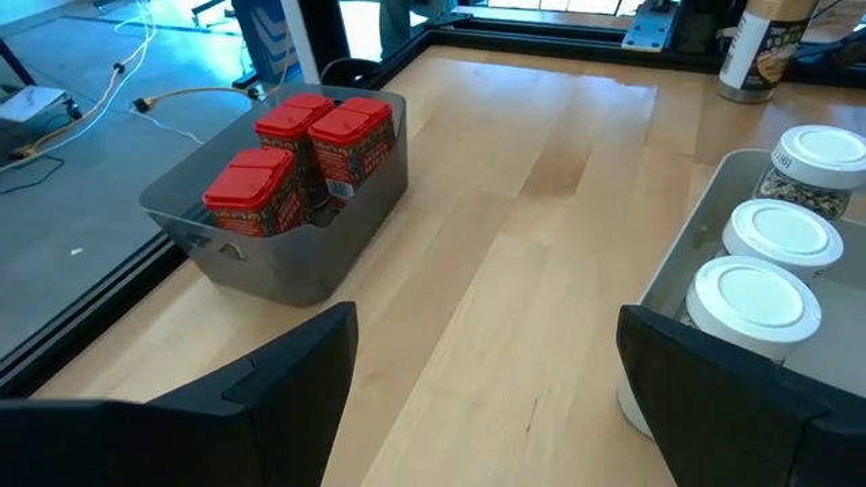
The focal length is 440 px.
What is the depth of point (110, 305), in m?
0.338
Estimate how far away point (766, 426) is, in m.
0.062
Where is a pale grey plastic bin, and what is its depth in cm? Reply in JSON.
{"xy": [290, 265], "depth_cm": 29.9}
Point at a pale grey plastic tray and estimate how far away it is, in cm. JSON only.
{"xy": [828, 359], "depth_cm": 27.0}
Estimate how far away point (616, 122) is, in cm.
48.2
